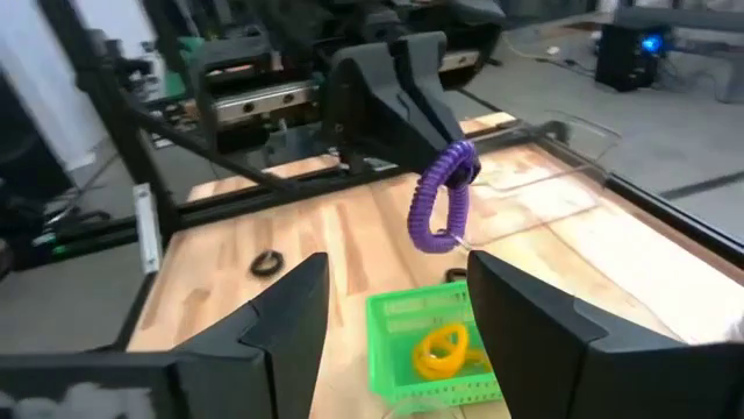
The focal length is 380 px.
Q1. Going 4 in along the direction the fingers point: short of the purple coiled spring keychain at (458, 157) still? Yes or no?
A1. No

